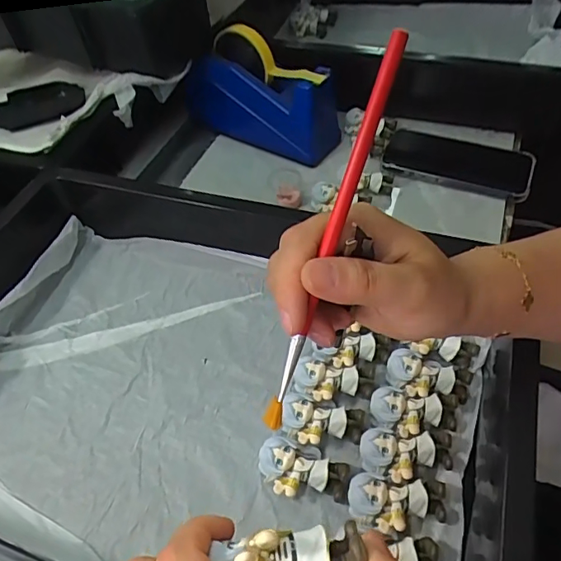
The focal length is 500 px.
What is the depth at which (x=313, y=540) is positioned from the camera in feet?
0.599

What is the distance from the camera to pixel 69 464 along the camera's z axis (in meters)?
0.378

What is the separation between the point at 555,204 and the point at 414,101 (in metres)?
0.648

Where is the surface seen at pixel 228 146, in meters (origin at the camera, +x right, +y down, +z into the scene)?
(-0.066, -0.171, 0.635)

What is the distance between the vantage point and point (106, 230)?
0.493 m

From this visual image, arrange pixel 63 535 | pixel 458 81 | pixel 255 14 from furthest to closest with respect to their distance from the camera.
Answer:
pixel 255 14 > pixel 458 81 > pixel 63 535

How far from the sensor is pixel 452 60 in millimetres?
554

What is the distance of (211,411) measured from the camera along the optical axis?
0.398m

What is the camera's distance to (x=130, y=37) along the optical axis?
1.688ft

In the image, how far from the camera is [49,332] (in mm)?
453

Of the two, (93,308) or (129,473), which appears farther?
(93,308)

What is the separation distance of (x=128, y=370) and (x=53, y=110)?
0.313 m

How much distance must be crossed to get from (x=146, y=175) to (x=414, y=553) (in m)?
0.486

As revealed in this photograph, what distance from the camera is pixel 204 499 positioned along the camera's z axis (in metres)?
0.355

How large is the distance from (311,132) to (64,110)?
27.8 cm

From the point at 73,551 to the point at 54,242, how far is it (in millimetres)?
265

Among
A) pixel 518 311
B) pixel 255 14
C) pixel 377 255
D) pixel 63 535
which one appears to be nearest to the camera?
pixel 377 255

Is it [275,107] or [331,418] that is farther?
[275,107]

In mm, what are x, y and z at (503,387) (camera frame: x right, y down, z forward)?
(175, 84, 390)

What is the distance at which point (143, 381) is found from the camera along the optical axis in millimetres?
420

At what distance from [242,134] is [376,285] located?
476 millimetres

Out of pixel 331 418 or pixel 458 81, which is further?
pixel 458 81

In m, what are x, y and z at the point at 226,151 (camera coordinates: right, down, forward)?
(-0.068, -0.162, 0.624)
